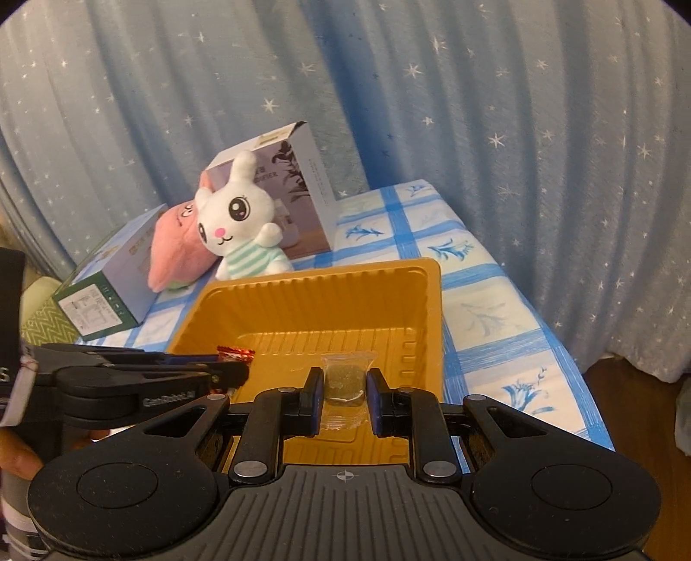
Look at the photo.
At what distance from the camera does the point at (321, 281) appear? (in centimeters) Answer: 31.8 cm
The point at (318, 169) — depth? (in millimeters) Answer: 488 mm
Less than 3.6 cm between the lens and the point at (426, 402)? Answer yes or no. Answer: no
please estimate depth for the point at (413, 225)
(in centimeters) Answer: 46.9 cm
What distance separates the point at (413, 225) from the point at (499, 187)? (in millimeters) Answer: 247 mm
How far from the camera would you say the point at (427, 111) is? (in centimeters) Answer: 51.0 cm
